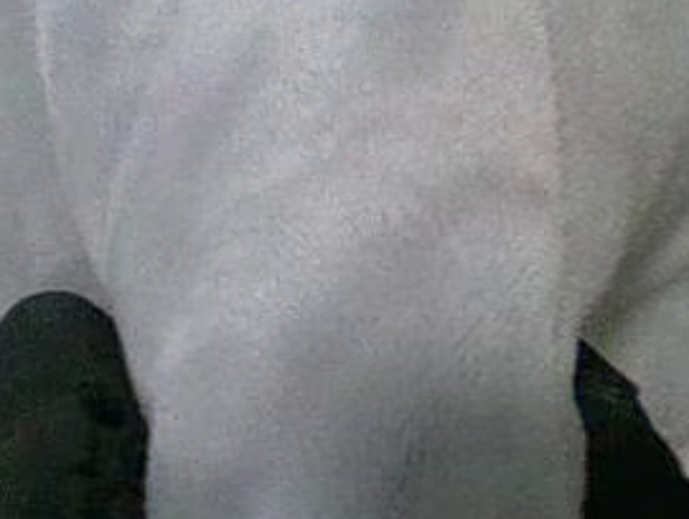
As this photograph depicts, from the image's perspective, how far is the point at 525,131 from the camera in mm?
66

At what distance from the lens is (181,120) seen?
72 mm

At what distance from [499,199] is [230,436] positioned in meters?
0.021

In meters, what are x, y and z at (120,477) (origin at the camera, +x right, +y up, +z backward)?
(-0.013, -0.013, -0.061)

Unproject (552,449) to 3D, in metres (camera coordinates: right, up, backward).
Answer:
(0.012, -0.011, -0.061)

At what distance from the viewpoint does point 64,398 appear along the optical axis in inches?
2.59

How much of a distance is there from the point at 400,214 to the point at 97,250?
0.093ft

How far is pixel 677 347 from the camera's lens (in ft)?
0.421

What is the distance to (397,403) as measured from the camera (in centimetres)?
5.8

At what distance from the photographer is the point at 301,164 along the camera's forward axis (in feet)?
0.211

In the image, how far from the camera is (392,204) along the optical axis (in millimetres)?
62

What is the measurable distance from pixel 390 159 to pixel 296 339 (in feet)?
0.041

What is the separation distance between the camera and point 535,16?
7.0 cm

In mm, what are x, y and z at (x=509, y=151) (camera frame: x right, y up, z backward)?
(10, 7, -65)

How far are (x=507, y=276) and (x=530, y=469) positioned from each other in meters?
0.011

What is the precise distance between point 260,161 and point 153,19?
19 mm

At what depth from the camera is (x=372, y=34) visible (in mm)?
67
